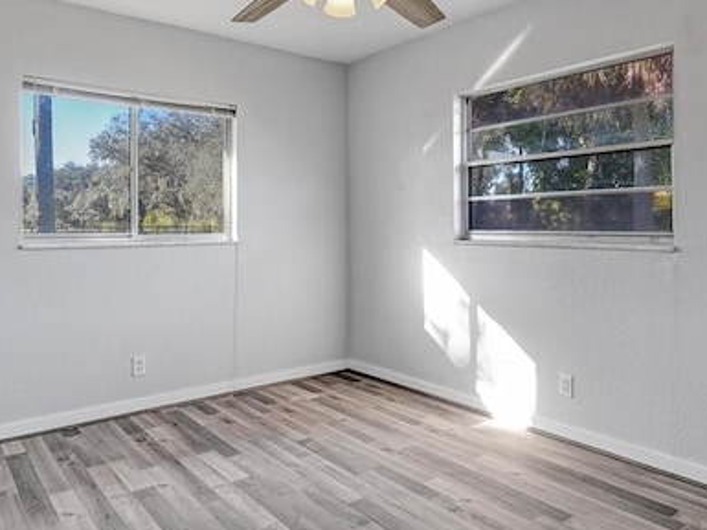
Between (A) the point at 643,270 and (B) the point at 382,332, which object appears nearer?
(A) the point at 643,270

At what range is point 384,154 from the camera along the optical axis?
4.15 meters

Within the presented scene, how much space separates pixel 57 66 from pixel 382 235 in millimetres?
2414

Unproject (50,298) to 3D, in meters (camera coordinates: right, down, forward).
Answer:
(-1.75, 0.18, 3.17)

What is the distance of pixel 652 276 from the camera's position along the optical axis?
2.73m

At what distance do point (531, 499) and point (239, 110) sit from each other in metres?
2.97

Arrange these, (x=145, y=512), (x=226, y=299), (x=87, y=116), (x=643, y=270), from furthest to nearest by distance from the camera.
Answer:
1. (x=226, y=299)
2. (x=87, y=116)
3. (x=643, y=270)
4. (x=145, y=512)

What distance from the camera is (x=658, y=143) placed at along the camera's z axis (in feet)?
8.86

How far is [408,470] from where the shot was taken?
275 cm

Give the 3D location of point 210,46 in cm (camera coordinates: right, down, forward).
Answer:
(-98, -150, 368)

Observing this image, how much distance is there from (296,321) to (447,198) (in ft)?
4.91

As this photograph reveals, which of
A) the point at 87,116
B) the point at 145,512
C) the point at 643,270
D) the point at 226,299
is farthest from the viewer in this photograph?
the point at 226,299

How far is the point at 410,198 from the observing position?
13.0ft

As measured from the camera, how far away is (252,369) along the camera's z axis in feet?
13.3

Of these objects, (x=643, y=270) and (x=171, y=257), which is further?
(x=171, y=257)

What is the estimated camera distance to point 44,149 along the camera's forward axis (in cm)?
317

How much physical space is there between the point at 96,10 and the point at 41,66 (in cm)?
49

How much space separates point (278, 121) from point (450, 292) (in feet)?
5.81

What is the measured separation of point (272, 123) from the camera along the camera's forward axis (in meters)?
4.05

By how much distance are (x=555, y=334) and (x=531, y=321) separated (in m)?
0.16

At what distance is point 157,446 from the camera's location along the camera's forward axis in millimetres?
2999

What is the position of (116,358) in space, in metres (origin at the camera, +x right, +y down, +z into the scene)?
(-1.46, 0.57, 3.43)

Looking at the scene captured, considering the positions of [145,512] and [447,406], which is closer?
[145,512]
